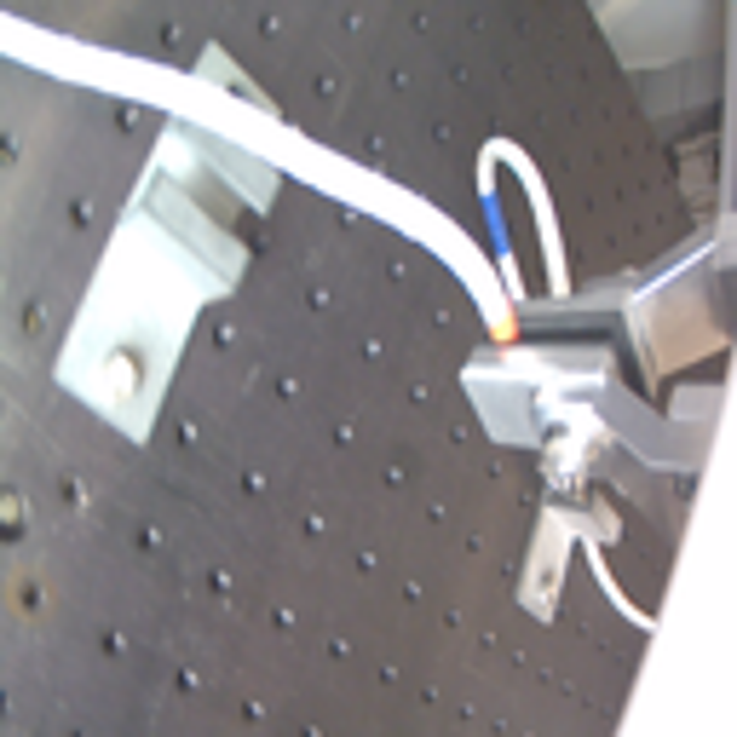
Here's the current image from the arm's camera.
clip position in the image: (158, 256)
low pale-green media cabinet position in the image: no low pale-green media cabinet in view
